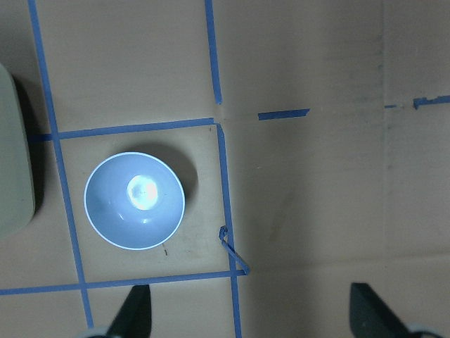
will need to grip the blue bowl, how wide is it
(A) 22 cm
(B) 14 cm
(C) 9 cm
(B)
distance camera the toaster
(A) 45 cm
(B) 26 cm
(A)
camera to the blue bowl distance pls
(A) 80 cm
(B) 49 cm
(B)
If you measured straight from the blue bowl at pixel (x=142, y=191) to the toaster at pixel (x=14, y=155) with a ruler, what would you get?
(A) 18 cm
(B) 82 cm
(C) 50 cm
(D) 30 cm
(A)
